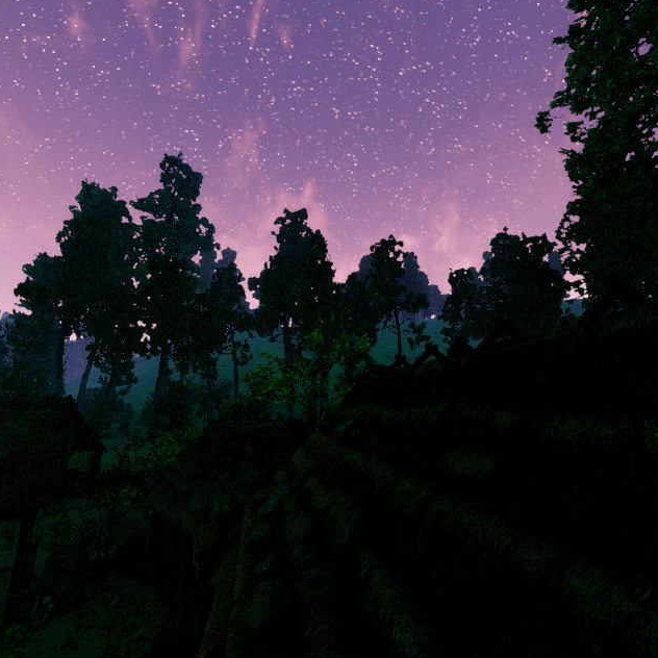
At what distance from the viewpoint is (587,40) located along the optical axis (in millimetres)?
31695

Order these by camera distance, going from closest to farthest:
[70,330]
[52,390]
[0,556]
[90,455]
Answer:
1. [0,556]
2. [90,455]
3. [52,390]
4. [70,330]

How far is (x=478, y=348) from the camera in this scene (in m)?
5.06

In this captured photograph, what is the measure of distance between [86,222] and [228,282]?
24750mm

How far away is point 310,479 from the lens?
6980mm

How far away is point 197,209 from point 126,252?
1838 cm

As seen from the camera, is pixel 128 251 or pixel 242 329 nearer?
pixel 242 329

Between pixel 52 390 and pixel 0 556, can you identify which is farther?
pixel 52 390

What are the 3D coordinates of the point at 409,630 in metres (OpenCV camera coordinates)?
(0.55, 2.07, 2.29)

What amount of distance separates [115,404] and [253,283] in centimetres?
3387

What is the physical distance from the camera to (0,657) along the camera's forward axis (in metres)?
9.48

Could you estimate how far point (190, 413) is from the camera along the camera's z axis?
116ft

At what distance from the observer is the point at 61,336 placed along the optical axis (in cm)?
5149

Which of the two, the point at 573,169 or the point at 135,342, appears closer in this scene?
the point at 573,169

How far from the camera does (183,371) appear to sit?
57.1 m

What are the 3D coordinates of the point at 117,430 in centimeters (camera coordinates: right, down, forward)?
(-3523, 1687, 5522)

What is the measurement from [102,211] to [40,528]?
69785 millimetres

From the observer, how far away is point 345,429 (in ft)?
24.9

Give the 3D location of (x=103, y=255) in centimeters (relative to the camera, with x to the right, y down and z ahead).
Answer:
(-3902, -1267, 5740)

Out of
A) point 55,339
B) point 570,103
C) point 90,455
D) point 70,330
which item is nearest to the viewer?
point 90,455

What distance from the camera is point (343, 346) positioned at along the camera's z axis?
24977mm

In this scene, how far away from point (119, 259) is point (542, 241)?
249ft

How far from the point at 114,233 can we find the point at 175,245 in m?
15.3
